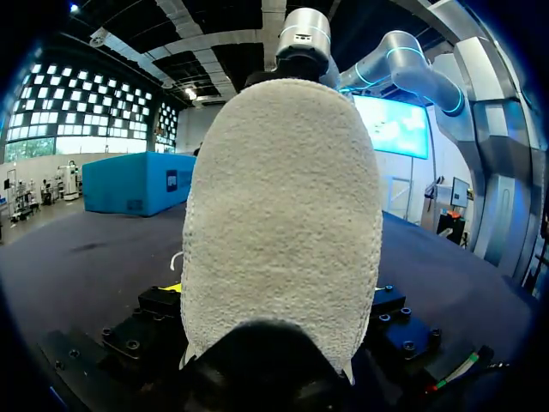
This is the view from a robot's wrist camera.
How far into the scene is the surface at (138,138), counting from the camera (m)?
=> about 4.17m
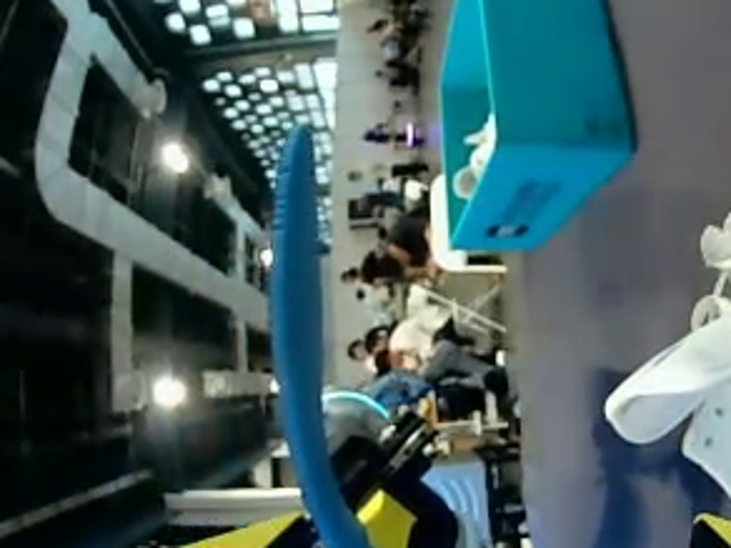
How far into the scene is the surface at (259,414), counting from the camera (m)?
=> about 7.99m
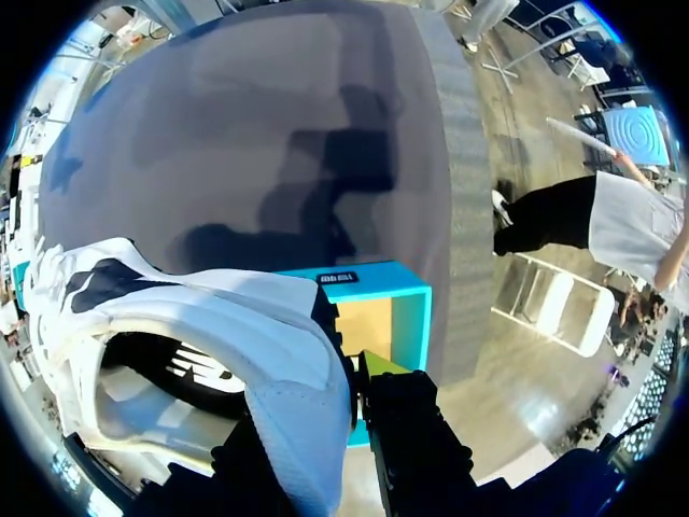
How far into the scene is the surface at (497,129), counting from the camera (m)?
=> about 1.09m
